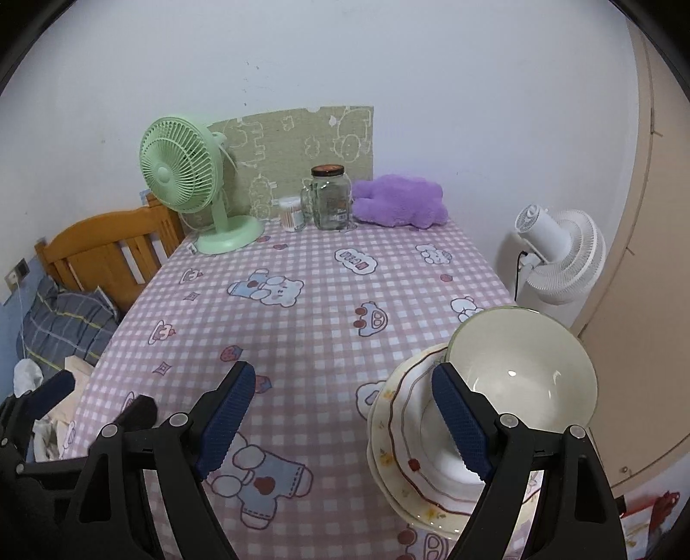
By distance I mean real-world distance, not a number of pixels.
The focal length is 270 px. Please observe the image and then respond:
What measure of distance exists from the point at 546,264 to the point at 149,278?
4.054 feet

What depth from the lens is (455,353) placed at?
0.170 m

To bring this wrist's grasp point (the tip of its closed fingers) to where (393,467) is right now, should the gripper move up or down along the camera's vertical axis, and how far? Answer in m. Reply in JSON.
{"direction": "down", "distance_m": 0.100}

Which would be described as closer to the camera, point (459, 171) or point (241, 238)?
point (241, 238)

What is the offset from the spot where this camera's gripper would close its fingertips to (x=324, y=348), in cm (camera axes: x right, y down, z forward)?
(-2.4, 3.1, 20.3)

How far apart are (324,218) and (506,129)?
555 millimetres

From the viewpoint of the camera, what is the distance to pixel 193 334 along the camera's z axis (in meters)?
0.354

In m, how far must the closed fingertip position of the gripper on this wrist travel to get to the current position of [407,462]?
0.115

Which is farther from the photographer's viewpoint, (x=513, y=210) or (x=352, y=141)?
(x=513, y=210)

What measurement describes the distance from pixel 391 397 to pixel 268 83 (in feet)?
2.161

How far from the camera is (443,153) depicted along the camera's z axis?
569 mm

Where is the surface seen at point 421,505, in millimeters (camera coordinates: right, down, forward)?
(60, 160, 149)

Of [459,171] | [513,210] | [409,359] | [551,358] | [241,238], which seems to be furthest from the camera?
[513,210]

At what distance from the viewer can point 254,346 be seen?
335 millimetres

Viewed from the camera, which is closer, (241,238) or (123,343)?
(123,343)

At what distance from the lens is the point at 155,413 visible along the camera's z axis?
0.108 m

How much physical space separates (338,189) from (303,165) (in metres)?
0.143

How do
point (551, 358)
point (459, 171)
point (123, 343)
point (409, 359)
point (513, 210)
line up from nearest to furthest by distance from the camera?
point (551, 358) → point (409, 359) → point (123, 343) → point (459, 171) → point (513, 210)

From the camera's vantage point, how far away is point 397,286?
16.73 inches

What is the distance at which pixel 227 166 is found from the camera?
57.4 cm

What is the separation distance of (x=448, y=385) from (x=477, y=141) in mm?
693

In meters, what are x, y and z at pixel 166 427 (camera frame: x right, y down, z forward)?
(-0.056, 0.042, 0.064)

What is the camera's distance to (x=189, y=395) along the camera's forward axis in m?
0.273

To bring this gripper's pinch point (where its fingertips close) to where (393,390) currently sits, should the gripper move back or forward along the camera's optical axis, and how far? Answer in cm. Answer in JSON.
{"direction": "forward", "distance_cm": 10.4}

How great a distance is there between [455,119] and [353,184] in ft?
1.041

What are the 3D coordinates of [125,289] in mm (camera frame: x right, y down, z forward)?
(-833, -24, 767)

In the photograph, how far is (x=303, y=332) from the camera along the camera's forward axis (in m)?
0.354
